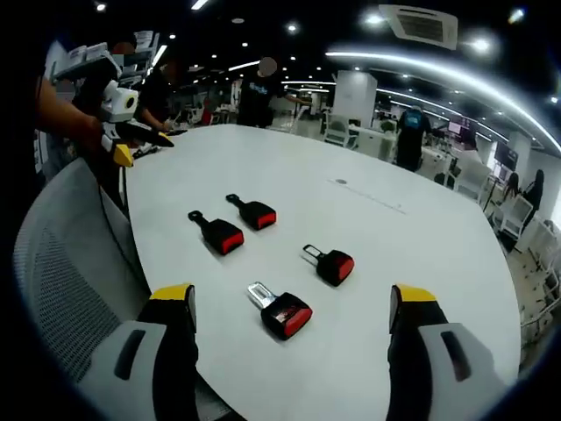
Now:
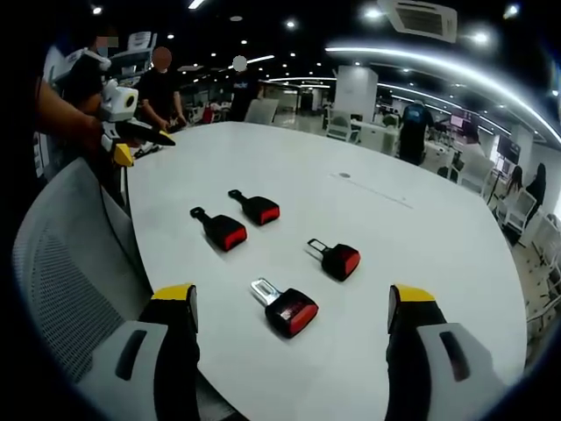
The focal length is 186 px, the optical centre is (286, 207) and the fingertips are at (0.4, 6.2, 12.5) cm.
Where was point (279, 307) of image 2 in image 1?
[274, 311]
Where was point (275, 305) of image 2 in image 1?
[271, 308]
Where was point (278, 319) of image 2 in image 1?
[273, 322]
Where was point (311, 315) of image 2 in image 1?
[305, 318]
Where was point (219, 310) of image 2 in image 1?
[216, 312]
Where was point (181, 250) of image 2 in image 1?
[179, 253]
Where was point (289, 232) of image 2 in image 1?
[285, 238]
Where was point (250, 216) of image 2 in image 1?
[247, 220]
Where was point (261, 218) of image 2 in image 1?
[258, 223]
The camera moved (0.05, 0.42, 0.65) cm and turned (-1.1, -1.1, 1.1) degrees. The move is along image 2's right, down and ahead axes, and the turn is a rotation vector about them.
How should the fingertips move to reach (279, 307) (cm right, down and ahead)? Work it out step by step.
Match in image 1: (274, 311)
Lens distortion: too large to triangulate
Estimated depth ≈ 18.9 cm
Right of the camera ≈ -0.8 cm
Down from the camera ≈ 11.4 cm
From the fingertips = (right, down, depth) - fingertips = (-0.8, 11.4, 18.9) - (0.4, 6.2, 12.5) = (-1.2, 5.2, 6.4) cm
Between the fingers? no
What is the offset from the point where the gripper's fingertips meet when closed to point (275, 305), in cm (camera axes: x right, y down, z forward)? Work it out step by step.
Match in image 1: (271, 308)
Lens distortion: too large to triangulate
Estimated depth ≈ 19.3 cm
Right of the camera ≈ -1.2 cm
Down from the camera ≈ 11.3 cm
From the fingertips = (right, down, depth) - fingertips = (-1.2, 11.3, 19.3) - (0.4, 6.2, 12.5) = (-1.6, 5.1, 6.8) cm
Between the fingers? no
